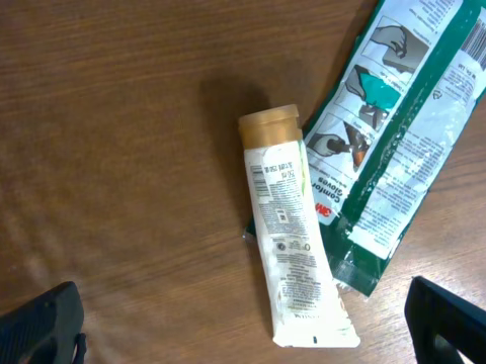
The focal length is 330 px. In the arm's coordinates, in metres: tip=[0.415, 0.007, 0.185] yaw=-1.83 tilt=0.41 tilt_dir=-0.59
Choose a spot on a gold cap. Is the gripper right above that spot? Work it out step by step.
Gold cap: pixel (268, 127)
Going straight down, the gripper lands at: (213, 204)
Offset right in the picture: about 0.037 m
Offset up in the picture: about 0.064 m
Picture right, in the arm's axes = (cos(yaw), sin(yaw)) = (cos(-1.83), sin(-1.83)) = (-0.256, -0.967)
Picture up, in the arm's axes = (-sin(yaw), cos(yaw)) = (0.967, -0.256)
Move = offset right * picture right + offset up * picture up = 0.037 * (-0.256, -0.967) + 0.064 * (0.967, -0.256) = (0.052, -0.052) m
Goal = tip + move = (0.415, 0.007) + (0.052, -0.052) = (0.467, -0.045) m
Distance to move = sqrt(0.052^2 + (-0.052)^2) = 0.074 m
Lined up (within 0.02 m)? 0.074 >= 0.02, so no
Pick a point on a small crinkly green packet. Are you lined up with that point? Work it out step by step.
Small crinkly green packet: pixel (437, 44)
Going straight down, the gripper lands at: (213, 204)
Offset right in the picture: about 0.195 m
Offset up in the picture: about 0.145 m
Picture right, in the arm's axes = (cos(yaw), sin(yaw)) = (cos(-1.83), sin(-1.83)) = (-0.256, -0.967)
Picture up, in the arm's axes = (-sin(yaw), cos(yaw)) = (0.967, -0.256)
Move = offset right * picture right + offset up * picture up = 0.195 * (-0.256, -0.967) + 0.145 * (0.967, -0.256) = (0.090, -0.226) m
Goal = tip + move = (0.415, 0.007) + (0.090, -0.226) = (0.505, -0.219) m
Distance to move = sqrt(0.090^2 + (-0.226)^2) = 0.243 m
Lined up (within 0.02 m)? 0.243 >= 0.02, so no
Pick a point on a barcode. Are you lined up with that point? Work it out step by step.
Barcode: pixel (480, 44)
Going straight down, the gripper lands at: (213, 204)
Offset right in the picture: about 0.238 m
Offset up in the picture: about 0.147 m
Picture right, in the arm's axes = (cos(yaw), sin(yaw)) = (cos(-1.83), sin(-1.83)) = (-0.256, -0.967)
Picture up, in the arm's axes = (-sin(yaw), cos(yaw)) = (0.967, -0.256)
Move = offset right * picture right + offset up * picture up = 0.238 * (-0.256, -0.967) + 0.147 * (0.967, -0.256) = (0.081, -0.268) m
Goal = tip + move = (0.415, 0.007) + (0.081, -0.268) = (0.496, -0.261) m
Distance to move = sqrt(0.081^2 + (-0.268)^2) = 0.280 m
Lined up (within 0.02 m)? 0.280 >= 0.02, so no
